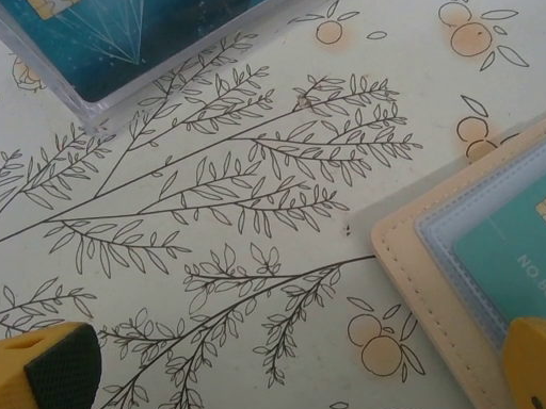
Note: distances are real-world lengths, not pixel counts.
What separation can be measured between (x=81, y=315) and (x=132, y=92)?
64 mm

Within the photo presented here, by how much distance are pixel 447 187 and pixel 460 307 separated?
0.032m

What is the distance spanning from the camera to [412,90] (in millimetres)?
121

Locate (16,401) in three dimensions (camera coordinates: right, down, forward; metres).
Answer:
(-0.042, 0.033, 0.072)

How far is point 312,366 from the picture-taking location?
10.8cm

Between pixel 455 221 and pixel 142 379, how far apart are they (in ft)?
0.297

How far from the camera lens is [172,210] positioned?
0.120 metres

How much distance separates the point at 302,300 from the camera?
0.112 m

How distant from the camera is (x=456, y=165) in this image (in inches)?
4.54

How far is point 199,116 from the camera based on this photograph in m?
0.125

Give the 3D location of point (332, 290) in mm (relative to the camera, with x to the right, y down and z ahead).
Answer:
(16, 23, 112)

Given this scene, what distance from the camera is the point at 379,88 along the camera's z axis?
0.400 ft

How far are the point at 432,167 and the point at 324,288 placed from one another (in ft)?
0.148

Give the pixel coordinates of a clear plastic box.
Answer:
(157, 4)

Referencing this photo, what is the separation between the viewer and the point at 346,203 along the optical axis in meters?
0.116

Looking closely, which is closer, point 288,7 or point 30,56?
point 30,56

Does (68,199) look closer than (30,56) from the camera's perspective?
No
